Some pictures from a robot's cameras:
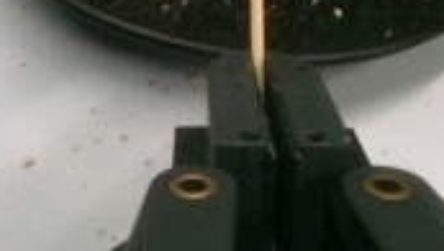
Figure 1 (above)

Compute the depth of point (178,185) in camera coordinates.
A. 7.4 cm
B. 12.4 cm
A
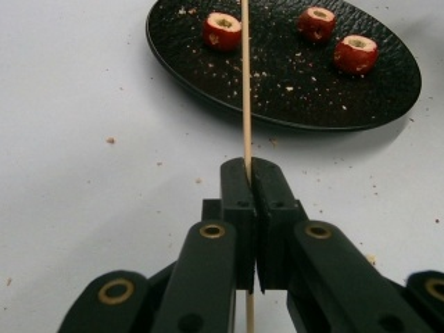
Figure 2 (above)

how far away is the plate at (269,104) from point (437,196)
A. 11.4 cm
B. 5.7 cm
A
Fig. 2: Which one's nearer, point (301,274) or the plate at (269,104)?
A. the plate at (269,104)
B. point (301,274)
B
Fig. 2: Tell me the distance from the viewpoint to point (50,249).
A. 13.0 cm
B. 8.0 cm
A
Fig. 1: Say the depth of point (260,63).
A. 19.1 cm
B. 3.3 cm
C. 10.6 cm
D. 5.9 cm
C
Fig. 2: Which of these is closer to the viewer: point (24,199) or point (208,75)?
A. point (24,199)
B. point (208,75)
A
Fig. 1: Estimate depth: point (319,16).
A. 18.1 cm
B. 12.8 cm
A
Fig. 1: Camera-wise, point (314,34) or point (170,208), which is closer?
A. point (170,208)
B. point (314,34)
A
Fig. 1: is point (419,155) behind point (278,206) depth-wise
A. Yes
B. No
A
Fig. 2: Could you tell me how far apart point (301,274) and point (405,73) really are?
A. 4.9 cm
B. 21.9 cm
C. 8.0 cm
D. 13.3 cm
B
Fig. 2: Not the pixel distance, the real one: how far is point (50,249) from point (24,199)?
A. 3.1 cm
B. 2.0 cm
A
